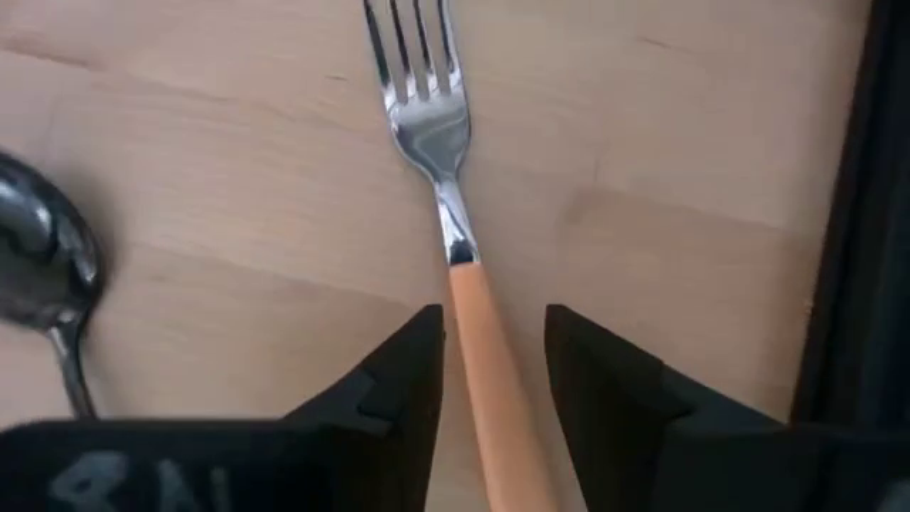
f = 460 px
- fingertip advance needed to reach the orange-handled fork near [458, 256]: 2.5 cm
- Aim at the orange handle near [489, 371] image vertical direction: Down
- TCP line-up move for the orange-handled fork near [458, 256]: Left: 0.9 cm, then up: 1.0 cm
